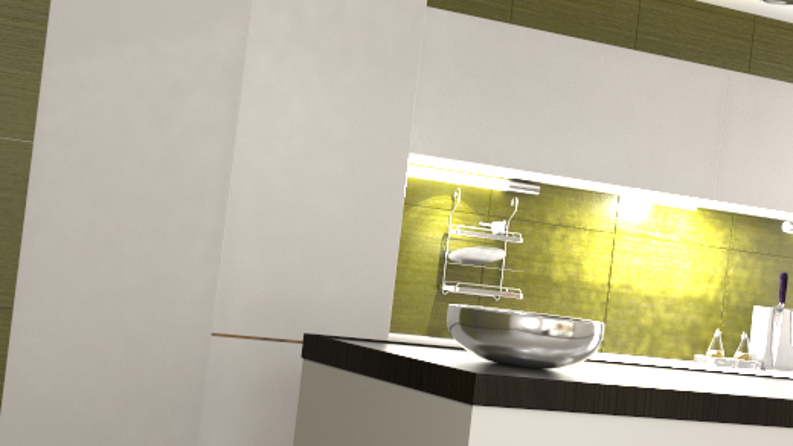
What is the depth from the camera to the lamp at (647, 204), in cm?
473.9
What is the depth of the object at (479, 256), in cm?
433.5
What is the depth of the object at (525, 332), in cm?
273.6
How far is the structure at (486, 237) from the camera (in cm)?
438.7
